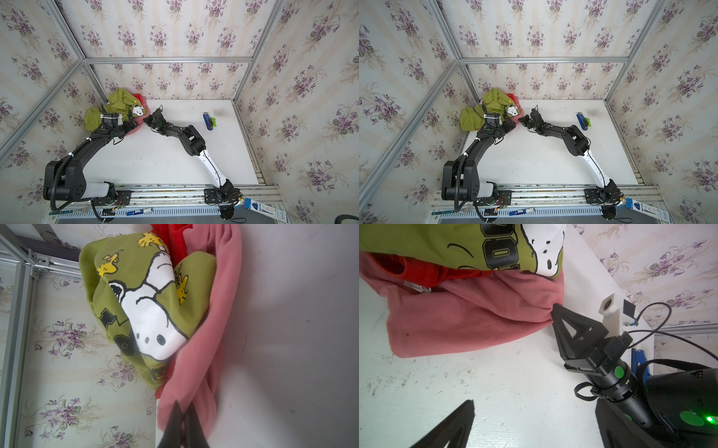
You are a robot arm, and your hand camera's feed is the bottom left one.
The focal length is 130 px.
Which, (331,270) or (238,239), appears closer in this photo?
(331,270)

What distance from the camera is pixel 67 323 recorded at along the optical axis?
0.41 meters

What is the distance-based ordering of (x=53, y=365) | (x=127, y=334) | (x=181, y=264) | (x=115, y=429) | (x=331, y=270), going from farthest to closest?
(x=115, y=429), (x=53, y=365), (x=127, y=334), (x=181, y=264), (x=331, y=270)

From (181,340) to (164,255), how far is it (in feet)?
0.29

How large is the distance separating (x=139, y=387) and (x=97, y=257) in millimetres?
434

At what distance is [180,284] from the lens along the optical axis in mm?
126

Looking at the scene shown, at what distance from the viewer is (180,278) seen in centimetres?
12.8

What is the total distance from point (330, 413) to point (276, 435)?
0.04 metres

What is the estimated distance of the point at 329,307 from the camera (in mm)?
66

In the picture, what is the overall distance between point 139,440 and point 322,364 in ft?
1.91

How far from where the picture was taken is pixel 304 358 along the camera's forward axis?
0.07 m

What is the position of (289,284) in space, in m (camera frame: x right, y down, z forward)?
(0.072, -0.032, 0.083)

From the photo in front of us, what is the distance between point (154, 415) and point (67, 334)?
407 mm

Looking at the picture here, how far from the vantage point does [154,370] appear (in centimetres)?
16.2

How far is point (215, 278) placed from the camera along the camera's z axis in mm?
104

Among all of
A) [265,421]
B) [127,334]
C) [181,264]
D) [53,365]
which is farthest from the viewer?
[53,365]

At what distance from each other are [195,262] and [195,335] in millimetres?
67

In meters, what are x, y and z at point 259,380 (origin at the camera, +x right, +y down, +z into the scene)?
(0.061, 0.034, 0.099)

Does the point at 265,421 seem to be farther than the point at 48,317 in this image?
No

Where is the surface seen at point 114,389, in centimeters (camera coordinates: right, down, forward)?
(-24.0, 18.6, 45.3)

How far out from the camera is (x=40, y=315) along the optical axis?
39.0 cm

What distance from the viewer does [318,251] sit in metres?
0.07

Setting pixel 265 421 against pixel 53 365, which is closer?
pixel 265 421
